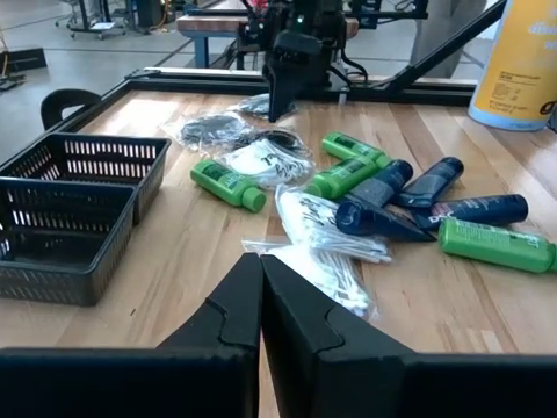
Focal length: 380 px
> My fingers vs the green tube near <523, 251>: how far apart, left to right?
right by 25.0 centimeters
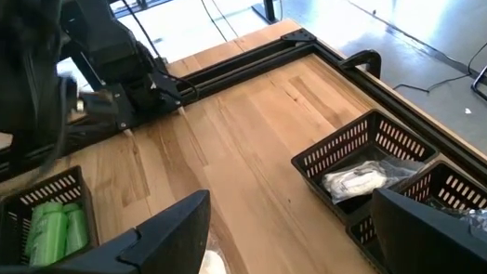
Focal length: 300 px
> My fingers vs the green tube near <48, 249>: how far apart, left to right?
left by 28.2 centimeters
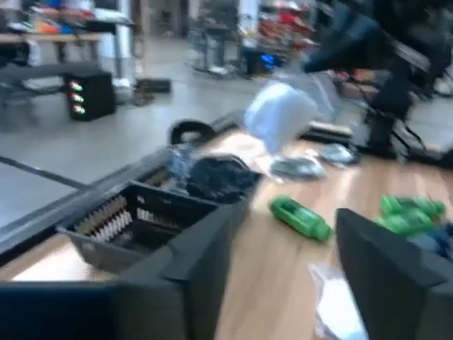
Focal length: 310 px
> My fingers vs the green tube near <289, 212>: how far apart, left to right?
right by 3.5 centimeters
